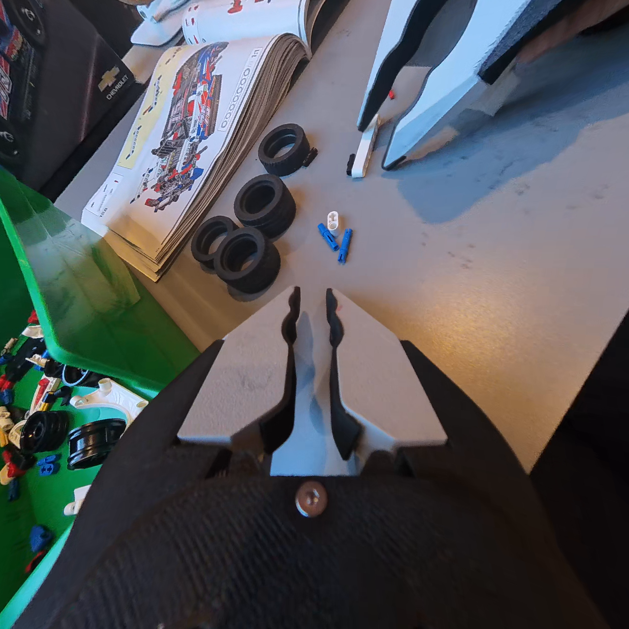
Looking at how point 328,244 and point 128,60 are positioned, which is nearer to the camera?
point 328,244

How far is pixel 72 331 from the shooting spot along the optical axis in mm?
94

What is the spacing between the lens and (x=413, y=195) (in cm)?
17.2

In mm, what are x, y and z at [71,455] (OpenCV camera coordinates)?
(-149, 86, 162)

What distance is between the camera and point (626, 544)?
0.156 meters

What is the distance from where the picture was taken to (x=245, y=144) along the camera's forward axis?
0.246 meters

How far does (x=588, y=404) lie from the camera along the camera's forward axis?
0.163m

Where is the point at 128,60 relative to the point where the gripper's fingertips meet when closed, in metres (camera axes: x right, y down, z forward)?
(-0.327, -0.432, 0.312)

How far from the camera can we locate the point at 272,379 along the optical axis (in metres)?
0.080

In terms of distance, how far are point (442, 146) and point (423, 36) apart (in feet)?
0.195

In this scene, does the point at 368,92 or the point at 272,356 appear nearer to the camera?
the point at 272,356

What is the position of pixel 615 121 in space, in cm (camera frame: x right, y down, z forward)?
(16.1, -10.3, 14.1)

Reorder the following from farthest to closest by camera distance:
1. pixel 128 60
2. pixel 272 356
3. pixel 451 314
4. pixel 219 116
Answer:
pixel 128 60, pixel 219 116, pixel 451 314, pixel 272 356

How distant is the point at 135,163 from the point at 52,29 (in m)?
0.244

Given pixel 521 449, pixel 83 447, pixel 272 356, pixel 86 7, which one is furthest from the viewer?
pixel 86 7

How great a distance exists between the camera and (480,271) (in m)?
0.142

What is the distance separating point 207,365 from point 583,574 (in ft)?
0.826

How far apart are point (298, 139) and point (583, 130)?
17.7cm

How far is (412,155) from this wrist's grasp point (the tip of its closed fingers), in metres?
0.120

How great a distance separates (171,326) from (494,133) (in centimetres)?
25.1

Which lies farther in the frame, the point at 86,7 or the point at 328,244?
the point at 86,7

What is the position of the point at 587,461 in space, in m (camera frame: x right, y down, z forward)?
(0.175, 0.094, 0.169)

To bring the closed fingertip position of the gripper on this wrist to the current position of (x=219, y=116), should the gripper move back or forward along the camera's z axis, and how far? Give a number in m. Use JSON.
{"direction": "forward", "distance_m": 0.093}

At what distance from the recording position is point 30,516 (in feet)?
0.648

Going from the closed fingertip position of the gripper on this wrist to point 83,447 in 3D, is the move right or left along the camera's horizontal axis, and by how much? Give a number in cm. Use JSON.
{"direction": "left", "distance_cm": 14.4}

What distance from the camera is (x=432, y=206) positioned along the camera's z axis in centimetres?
16.4

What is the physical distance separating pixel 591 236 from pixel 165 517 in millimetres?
195
